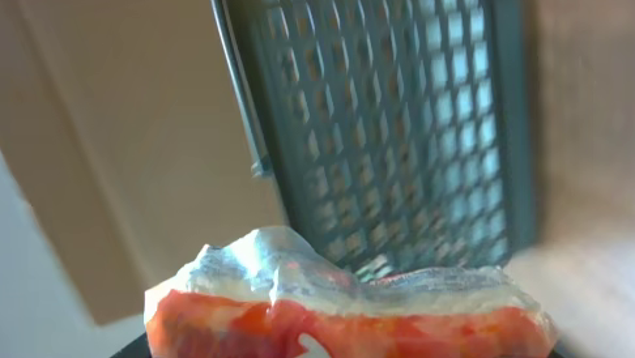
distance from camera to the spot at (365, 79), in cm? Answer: 37.4 centimetres
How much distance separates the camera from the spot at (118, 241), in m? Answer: 0.821 metres
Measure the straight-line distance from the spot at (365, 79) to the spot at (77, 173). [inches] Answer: 24.3 inches
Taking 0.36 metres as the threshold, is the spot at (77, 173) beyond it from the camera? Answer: Yes
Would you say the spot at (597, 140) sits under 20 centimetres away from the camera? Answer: No
